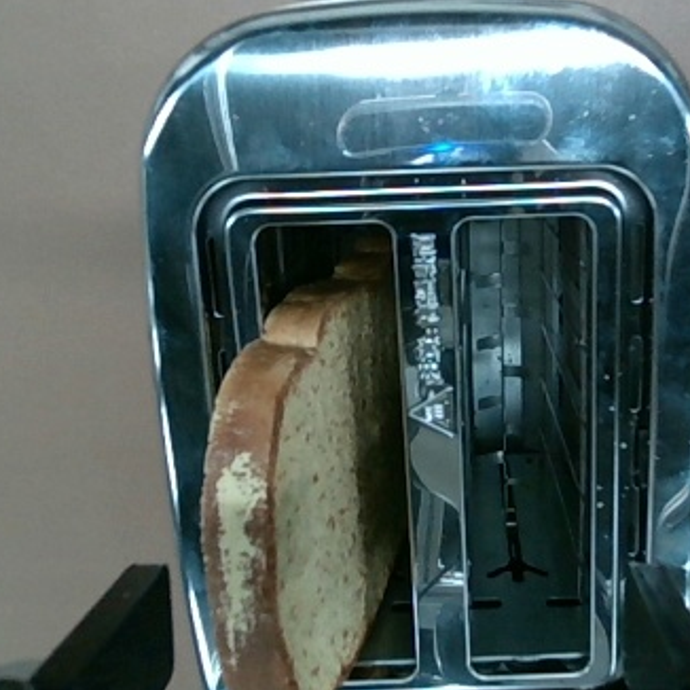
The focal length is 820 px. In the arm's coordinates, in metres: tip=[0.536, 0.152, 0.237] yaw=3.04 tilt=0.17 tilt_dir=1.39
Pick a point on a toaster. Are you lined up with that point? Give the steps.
Toaster: pixel (509, 138)
Where the gripper would land: (415, 445)
Error right in the image ≈ 0.027 m
Error up in the image ≈ 0.082 m
Image right, in the arm's axes = (cos(yaw), sin(yaw)) = (cos(3.04), sin(3.04)) = (-0.995, 0.101)
Image up, in the arm's axes = (-sin(yaw), cos(yaw)) = (-0.101, -0.995)
Move = error right × image right + error up × image up = 0.027 × (-0.995, 0.101) + 0.082 × (-0.101, -0.995) = (-0.035, -0.079) m
Goal = tip + move = (0.536, 0.152) + (-0.035, -0.079) = (0.501, 0.073) m
Length of the move = √((-0.035)² + (-0.079)²) = 0.086 m
Lined up (within 0.02 m)? 0.086 ≥ 0.02, so no
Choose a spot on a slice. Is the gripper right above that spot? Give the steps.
Slice: pixel (305, 489)
Where the gripper would land: (415, 445)
Error right in the image ≈ -0.025 m
Error up in the image ≈ 0.001 m
Image right, in the arm's axes = (cos(yaw), sin(yaw)) = (cos(3.04), sin(3.04)) = (-0.995, 0.101)
Image up, in the arm's axes = (-sin(yaw), cos(yaw)) = (-0.101, -0.995)
Move = error right × image right + error up × image up = -0.025 × (-0.995, 0.101) + 0.001 × (-0.101, -0.995) = (0.025, -0.004) m
Goal = tip + move = (0.536, 0.152) + (0.025, -0.004) = (0.561, 0.148) m
Length of the move = √(0.025² + (-0.004)²) = 0.025 m
Lined up (within 0.02 m)? 0.025 ≥ 0.02, so no
